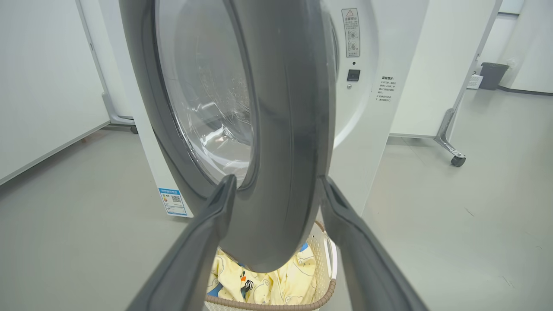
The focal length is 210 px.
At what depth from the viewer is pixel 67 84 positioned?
0.936 m

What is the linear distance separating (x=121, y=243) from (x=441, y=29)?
138.4 cm

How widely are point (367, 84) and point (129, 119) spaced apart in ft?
4.382

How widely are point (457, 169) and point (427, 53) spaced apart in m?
0.539

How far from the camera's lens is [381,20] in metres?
0.338

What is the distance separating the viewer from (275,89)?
10.3cm

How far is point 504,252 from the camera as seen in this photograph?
1.920 feet

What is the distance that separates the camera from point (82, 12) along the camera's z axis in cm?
95.9

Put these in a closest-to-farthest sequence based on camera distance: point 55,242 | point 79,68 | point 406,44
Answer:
point 406,44
point 55,242
point 79,68

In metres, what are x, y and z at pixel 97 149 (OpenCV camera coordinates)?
(-0.889, -0.006, 1.047)

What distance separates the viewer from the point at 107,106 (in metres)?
1.159

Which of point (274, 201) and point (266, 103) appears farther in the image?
point (274, 201)

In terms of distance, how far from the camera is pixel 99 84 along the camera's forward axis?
3.624ft

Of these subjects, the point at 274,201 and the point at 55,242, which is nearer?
the point at 274,201

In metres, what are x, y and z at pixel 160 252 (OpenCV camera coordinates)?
(-0.311, 0.277, 0.569)

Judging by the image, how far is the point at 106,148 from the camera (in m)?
1.056

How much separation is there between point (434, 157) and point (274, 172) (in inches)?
47.88

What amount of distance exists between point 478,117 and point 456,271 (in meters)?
1.616

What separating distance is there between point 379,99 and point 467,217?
0.640 meters

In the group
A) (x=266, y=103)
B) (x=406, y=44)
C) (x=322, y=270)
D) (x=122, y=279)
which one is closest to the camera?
(x=266, y=103)

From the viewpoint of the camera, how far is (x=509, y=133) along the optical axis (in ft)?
4.341

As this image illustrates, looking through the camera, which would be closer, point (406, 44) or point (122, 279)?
point (406, 44)

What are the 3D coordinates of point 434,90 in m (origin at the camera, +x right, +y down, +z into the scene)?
(0.747, -0.282, 0.979)
